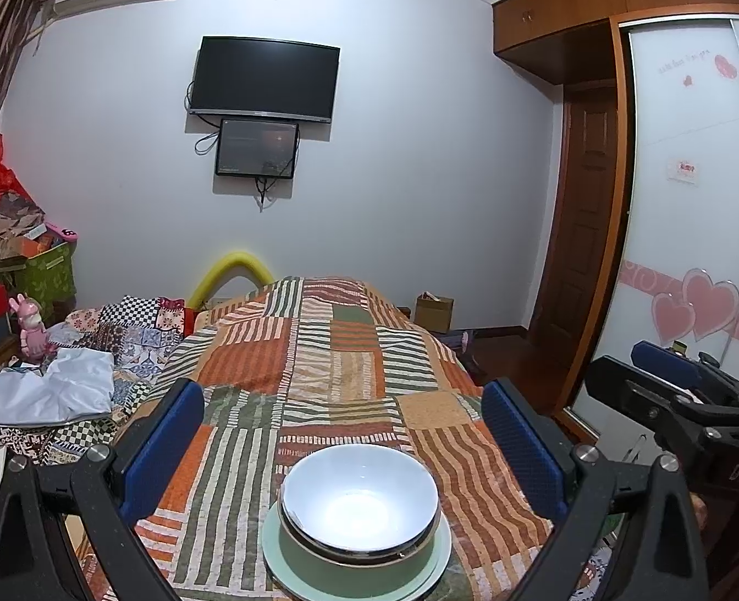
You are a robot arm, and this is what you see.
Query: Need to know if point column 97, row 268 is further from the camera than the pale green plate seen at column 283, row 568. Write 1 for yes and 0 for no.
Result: 1
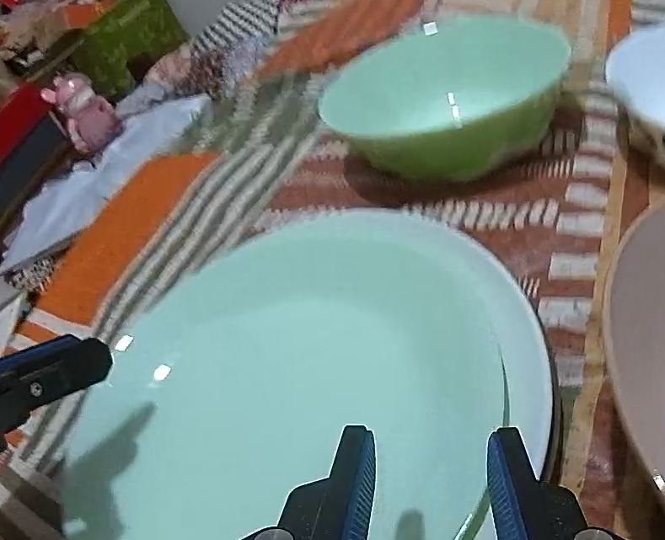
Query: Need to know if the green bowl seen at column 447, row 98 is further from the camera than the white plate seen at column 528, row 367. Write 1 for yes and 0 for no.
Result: 1
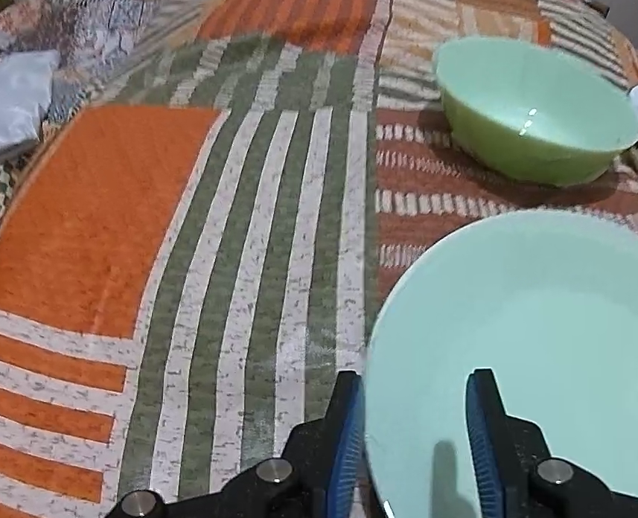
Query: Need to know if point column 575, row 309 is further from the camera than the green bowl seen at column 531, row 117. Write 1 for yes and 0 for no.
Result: 0
